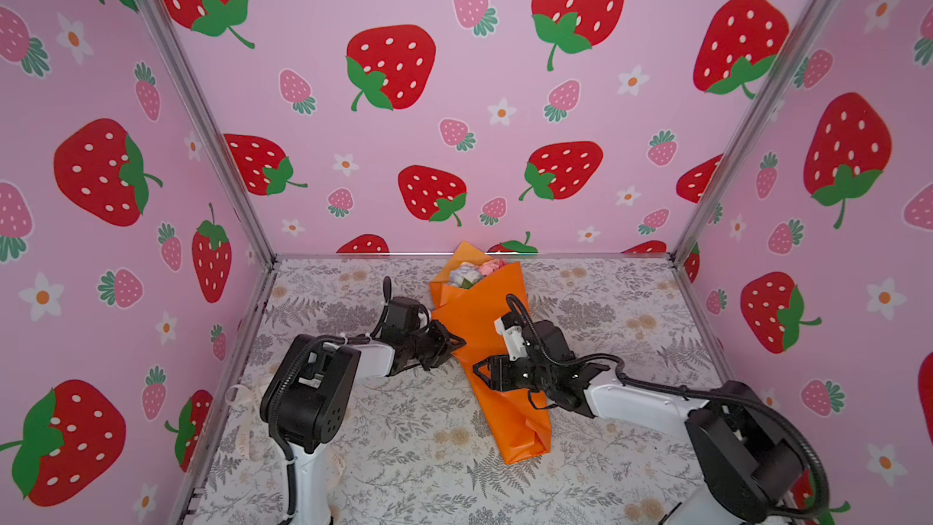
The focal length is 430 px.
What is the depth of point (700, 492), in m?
0.542
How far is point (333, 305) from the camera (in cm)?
113.5
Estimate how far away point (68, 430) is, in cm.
62.5
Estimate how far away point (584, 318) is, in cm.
110.5
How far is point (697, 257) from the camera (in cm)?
119.5
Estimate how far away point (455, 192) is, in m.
1.124
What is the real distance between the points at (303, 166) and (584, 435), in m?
0.902
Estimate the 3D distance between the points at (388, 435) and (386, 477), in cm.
8.8
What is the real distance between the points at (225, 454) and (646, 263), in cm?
116.0
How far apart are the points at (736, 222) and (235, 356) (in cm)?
127.6
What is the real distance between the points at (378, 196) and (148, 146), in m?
0.500
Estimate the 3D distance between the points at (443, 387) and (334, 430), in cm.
43.4
